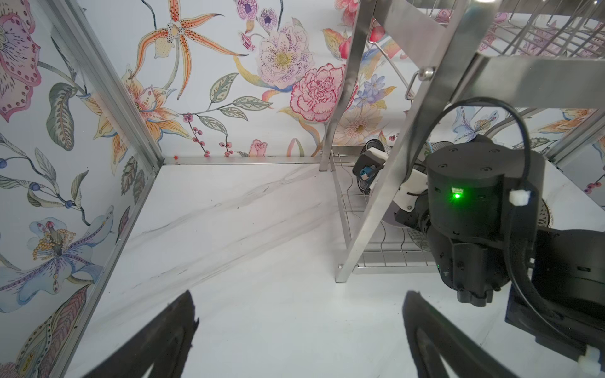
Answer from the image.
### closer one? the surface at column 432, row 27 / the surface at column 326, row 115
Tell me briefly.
The surface at column 432, row 27 is nearer.

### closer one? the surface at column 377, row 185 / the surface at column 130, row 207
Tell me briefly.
The surface at column 377, row 185 is nearer.

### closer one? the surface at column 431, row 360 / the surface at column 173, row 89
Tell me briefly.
The surface at column 431, row 360 is nearer.

